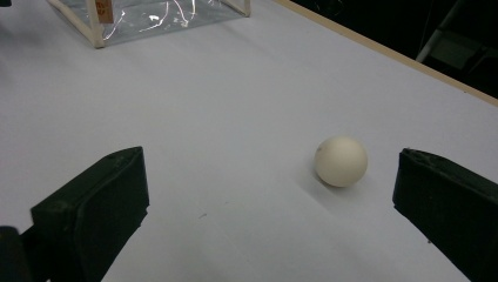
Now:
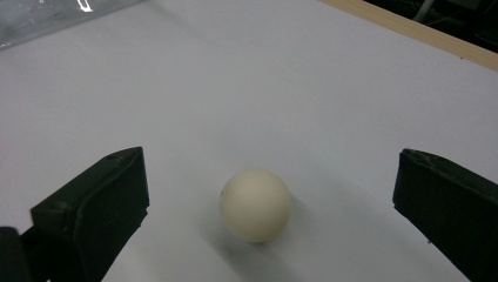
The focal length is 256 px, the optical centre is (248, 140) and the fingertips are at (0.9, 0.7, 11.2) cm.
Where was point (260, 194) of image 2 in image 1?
[351, 148]
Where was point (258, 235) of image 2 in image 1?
[341, 180]
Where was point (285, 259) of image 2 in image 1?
[352, 206]
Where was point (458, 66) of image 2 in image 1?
[464, 96]
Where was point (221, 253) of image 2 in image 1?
[309, 192]
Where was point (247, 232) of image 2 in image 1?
[334, 176]
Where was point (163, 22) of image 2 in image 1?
[237, 40]
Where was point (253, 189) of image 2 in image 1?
[346, 146]
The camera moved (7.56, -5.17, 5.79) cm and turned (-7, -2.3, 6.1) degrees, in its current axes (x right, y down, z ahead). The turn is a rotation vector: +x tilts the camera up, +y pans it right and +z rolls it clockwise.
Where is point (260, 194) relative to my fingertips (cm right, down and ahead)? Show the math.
Same point in image 1: (351, 148)
Lens distortion: small
Corrected for the turn = (351, 148) rotated by (7, 2.3, -6.1) degrees = (362, 105)
Disparity in x = 362 - 260 = 102 px
Pixels from centre = 362 - 248 = 114 px
Depth = (focal length * move right - pixels from centre * move ahead) / disparity = (256 * 7.56 - 114 * 5.79) / 102 = (1935.36 - 660.06) / 102 = 1275.3 / 102 = 12.5 cm
Right of the camera = (x - centre x) * depth / focal length = (260 - 248) * 12.5 / 256 = 0.6 cm
Down from the camera = (y - centre y) * depth / focal length = (194 - 140) * 12.5 / 256 = 2.6 cm
Offset = (right, down, depth) - fingertips = (0.6, 2.6, 12.5) - (0.9, 0.7, 11.2) = (-0.3, 1.9, 1.3) cm
Would closing now pinch that exact spot? no
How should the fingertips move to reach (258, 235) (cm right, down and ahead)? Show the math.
Same point in image 1: (341, 180)
Lens distortion: small
Corrected for the turn = (341, 180) rotated by (7, 2.3, -6.1) degrees = (354, 138)
Disparity in y = 138 - 235 = -97 px
Pixels from centre = 138 - 140 = -2 px
Depth = (focal length * move down - pixels from centre * move ahead) / disparity = (256 * (-5.17) - (-2) * 5.79) / (-97) = (-1323.52 - (-11.58)) / (-97) = -1311.94 / (-97) = 13.5 cm
Right of the camera = (x - centre x) * depth / focal length = (258 - 248) * 13.5 / 256 = 0.5 cm
Down from the camera = (y - centre y) * depth / focal length = (235 - 140) * 13.5 / 256 = 5.0 cm
Offset = (right, down, depth) - fingertips = (0.5, 5.0, 13.5) - (0.9, 0.7, 11.2) = (-0.4, 4.3, 2.3) cm
Would closing now pinch that exact spot? no
